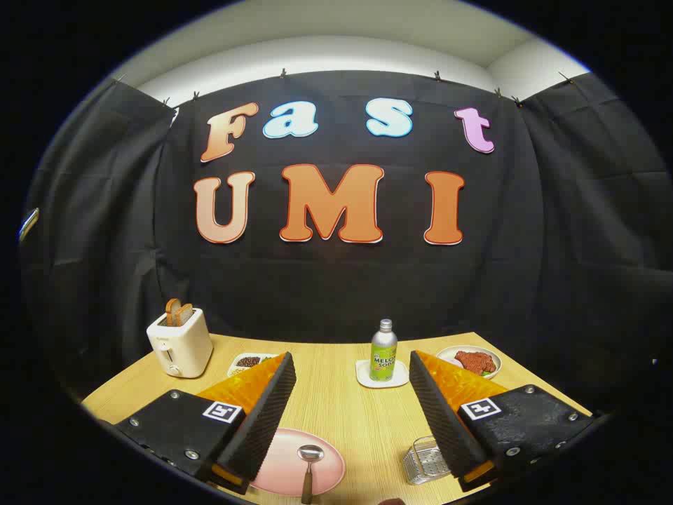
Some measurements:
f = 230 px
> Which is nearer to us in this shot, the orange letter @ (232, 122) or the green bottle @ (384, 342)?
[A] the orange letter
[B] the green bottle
B
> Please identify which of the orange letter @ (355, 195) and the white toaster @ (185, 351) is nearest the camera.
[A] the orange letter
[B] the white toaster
B
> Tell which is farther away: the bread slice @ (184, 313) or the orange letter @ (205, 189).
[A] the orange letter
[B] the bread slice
A
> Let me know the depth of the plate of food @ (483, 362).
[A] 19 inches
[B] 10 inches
A
